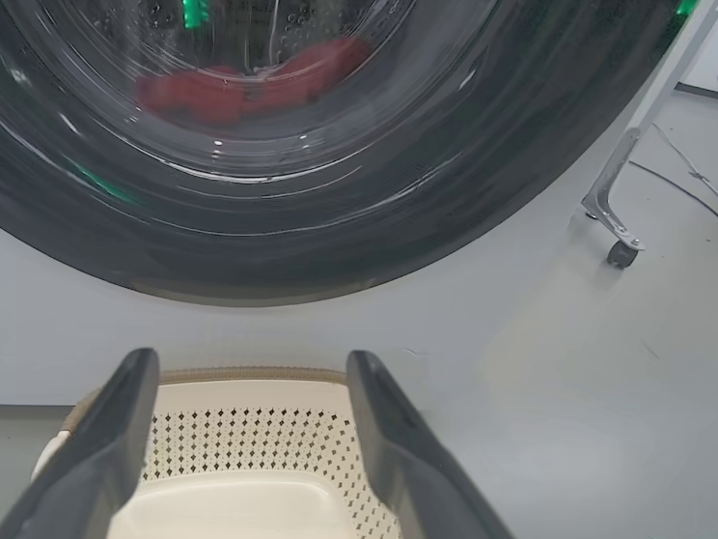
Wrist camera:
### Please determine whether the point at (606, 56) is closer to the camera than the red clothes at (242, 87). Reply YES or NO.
YES

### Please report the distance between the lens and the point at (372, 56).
Roughly 33.6 centimeters.

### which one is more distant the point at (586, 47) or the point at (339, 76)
The point at (339, 76), by depth.

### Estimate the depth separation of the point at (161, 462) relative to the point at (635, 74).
The point at (161, 462) is farther by 9.1 centimeters.

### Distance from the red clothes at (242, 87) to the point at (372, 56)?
approx 9.2 centimeters

